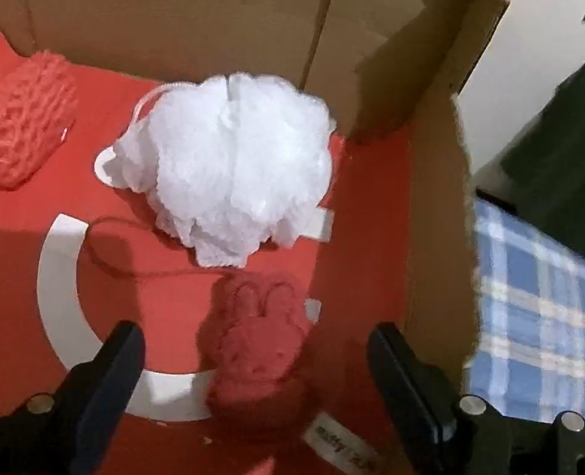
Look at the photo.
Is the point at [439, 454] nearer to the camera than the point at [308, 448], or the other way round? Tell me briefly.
Going with the point at [439, 454].
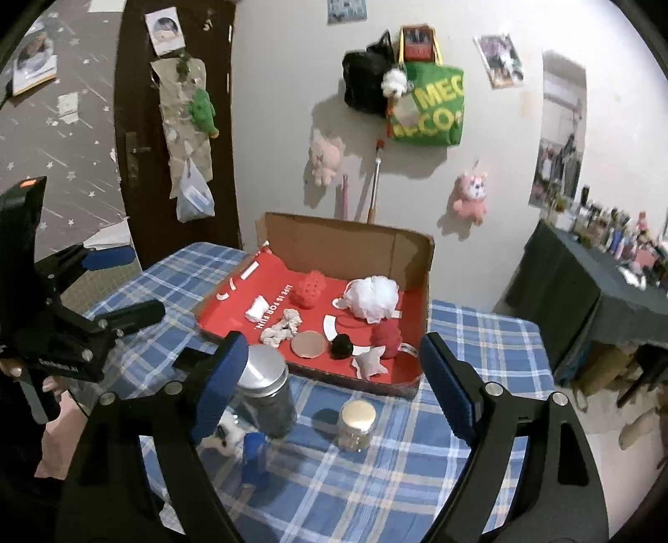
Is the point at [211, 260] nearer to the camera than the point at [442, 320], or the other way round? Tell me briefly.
Going with the point at [442, 320].
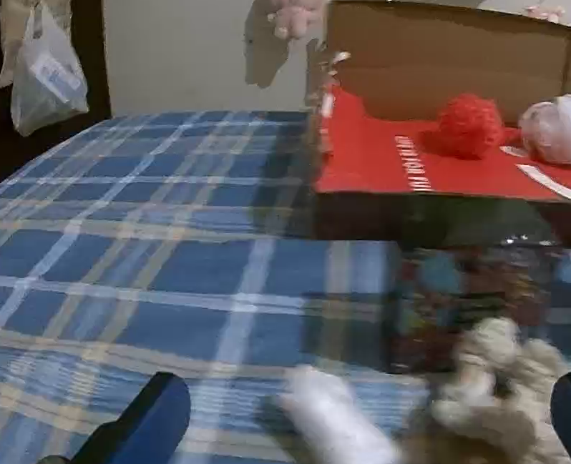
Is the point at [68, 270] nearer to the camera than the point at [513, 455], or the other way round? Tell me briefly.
Going with the point at [513, 455].
